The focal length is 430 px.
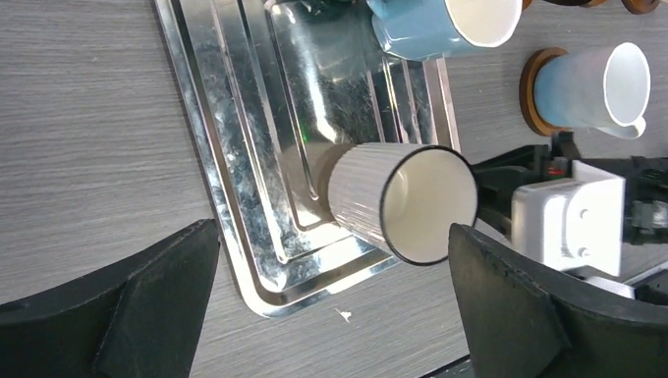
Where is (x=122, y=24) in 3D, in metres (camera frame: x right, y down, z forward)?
(-0.152, -0.119, 0.301)

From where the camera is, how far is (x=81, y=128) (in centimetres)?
29.6

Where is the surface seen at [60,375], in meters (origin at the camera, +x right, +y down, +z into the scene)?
(-0.042, 0.029, 0.066)

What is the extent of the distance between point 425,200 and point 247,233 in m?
0.151

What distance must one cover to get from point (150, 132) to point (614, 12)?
622 mm

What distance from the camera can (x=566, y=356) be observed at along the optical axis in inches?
2.86

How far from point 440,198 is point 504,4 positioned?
16.3cm

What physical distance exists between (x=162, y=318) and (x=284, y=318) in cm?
29.5

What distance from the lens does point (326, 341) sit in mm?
409

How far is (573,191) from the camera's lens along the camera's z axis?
20.2 centimetres

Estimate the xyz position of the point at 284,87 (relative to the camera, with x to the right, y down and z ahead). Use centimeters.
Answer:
(-4.2, -8.7, 36.3)

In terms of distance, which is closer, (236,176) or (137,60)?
(137,60)

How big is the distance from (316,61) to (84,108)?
18.7cm

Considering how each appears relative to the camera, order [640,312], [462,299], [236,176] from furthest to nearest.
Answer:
[236,176] → [462,299] → [640,312]

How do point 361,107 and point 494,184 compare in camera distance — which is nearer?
point 494,184

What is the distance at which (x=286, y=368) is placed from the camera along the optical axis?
1.284 ft

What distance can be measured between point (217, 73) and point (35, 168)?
14.3 centimetres

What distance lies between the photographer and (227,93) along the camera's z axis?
1.120 feet

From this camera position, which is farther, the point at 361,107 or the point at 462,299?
the point at 361,107

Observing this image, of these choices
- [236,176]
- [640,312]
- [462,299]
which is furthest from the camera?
[236,176]

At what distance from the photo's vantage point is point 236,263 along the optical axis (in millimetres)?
355

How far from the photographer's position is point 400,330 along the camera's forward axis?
1.477 feet

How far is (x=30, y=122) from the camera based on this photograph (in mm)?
283
